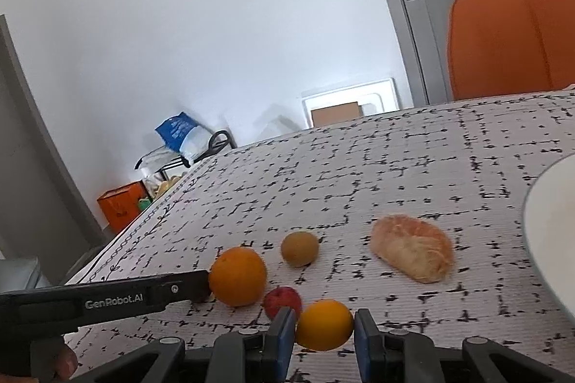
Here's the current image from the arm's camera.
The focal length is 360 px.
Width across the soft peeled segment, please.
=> ~0.035m.
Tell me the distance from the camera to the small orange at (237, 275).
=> ~0.230m.
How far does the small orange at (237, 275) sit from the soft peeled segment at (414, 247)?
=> ~0.115m.
